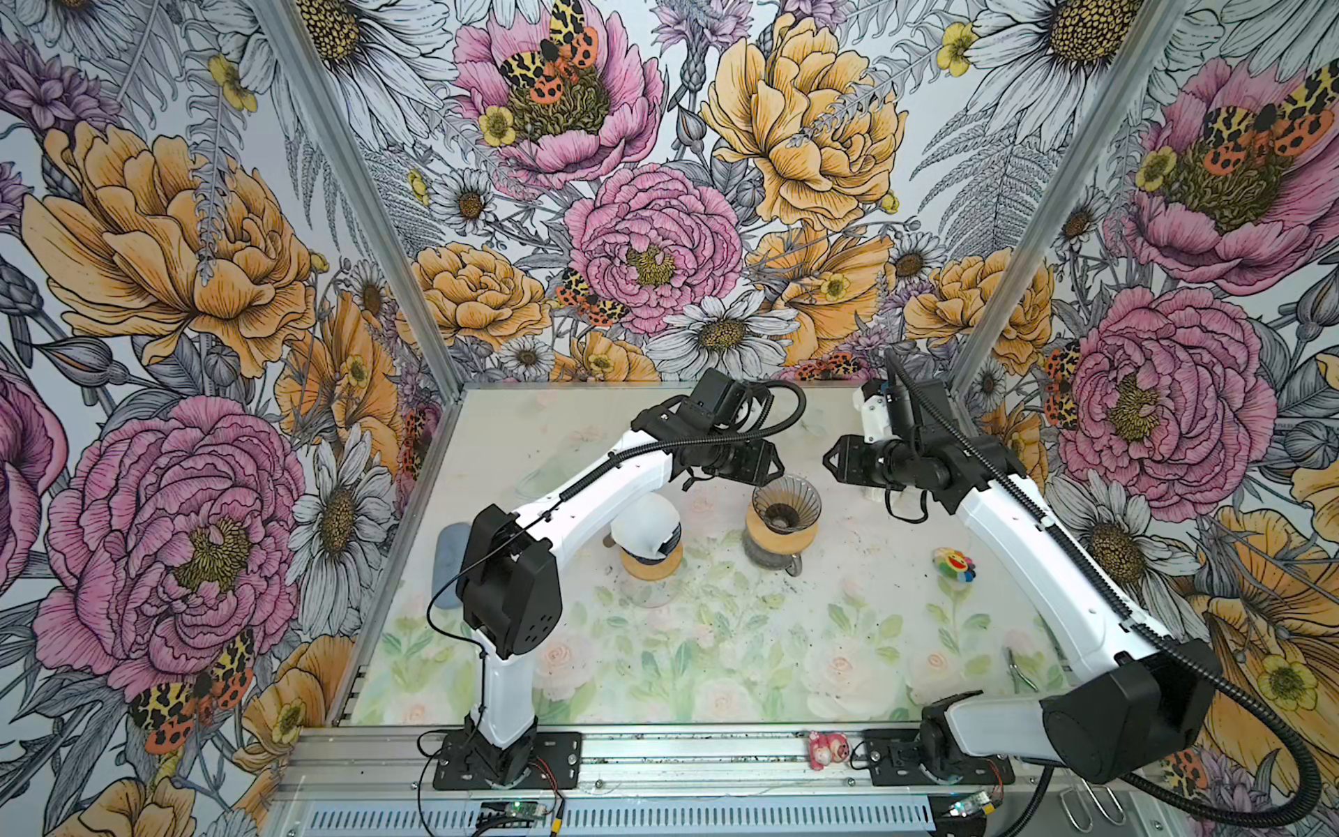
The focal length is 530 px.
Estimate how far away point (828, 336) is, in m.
1.180
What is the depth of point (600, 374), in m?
1.267
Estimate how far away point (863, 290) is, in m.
1.091
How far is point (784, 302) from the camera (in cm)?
110.7
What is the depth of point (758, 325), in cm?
115.3
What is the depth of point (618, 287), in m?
1.078
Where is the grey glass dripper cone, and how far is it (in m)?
(791, 504), 0.895 m
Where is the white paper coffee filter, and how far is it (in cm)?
(653, 518), 80.7 cm
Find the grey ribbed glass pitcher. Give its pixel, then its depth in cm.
(762, 556), 92.6 cm
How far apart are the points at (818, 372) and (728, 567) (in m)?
0.554
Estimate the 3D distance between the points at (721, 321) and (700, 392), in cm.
51.7
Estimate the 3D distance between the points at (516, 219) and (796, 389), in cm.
63.0
